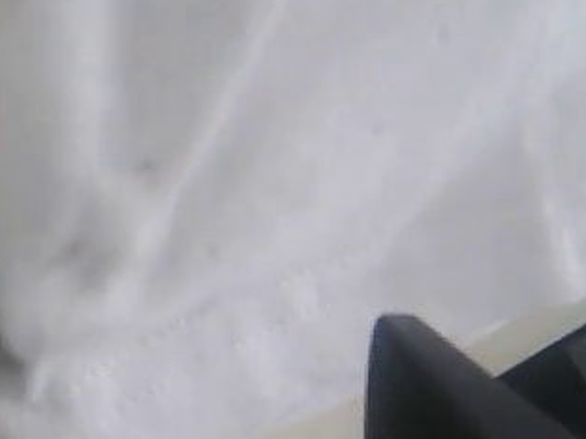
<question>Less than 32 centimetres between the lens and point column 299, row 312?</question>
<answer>yes</answer>
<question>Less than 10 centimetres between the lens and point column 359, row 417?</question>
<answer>no</answer>
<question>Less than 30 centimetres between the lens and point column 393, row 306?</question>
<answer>yes</answer>
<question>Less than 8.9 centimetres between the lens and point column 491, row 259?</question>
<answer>no</answer>
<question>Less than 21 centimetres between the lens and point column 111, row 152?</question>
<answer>yes</answer>
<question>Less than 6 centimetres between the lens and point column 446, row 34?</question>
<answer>no</answer>
